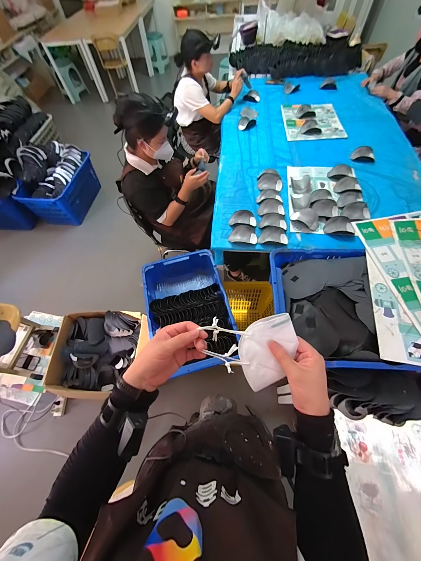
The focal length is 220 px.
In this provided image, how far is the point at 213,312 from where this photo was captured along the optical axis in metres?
1.176

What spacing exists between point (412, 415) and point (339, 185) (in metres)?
1.120

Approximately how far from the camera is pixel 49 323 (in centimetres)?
154.4

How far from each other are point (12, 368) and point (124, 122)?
1543mm

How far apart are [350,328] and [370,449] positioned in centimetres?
37.5

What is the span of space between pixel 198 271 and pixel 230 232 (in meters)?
0.389

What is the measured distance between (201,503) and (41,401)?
1585 millimetres

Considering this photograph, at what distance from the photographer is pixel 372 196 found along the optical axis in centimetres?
121.2

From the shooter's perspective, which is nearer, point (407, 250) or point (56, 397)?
point (407, 250)

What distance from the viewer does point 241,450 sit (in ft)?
1.525

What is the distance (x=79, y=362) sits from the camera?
4.135ft

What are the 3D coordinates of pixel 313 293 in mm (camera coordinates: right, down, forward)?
(368, 46, 785)

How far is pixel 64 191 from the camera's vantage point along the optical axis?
2.024m

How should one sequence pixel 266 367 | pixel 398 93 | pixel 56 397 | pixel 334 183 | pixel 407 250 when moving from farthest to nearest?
1. pixel 398 93
2. pixel 56 397
3. pixel 334 183
4. pixel 407 250
5. pixel 266 367

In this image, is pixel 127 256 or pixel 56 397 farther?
pixel 127 256

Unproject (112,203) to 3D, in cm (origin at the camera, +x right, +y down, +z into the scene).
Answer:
(-97.7, -76.8, 220.0)

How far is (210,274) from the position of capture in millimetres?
1426

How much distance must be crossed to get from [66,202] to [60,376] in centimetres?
161.7

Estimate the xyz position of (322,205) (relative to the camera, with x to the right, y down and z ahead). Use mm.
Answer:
(595, -397, 1164)

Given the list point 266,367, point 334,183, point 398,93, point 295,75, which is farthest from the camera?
point 295,75

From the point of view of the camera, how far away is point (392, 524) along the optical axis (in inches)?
23.72

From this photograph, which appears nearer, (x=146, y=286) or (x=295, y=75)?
(x=146, y=286)

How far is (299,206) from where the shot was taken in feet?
3.860
